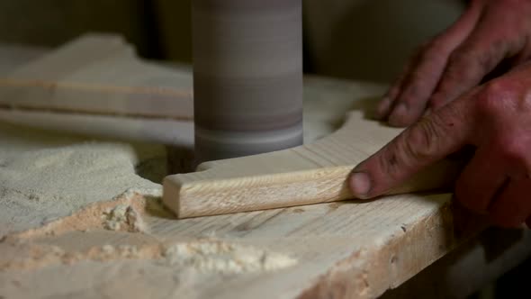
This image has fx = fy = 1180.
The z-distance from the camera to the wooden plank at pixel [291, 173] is 801 millimeters.
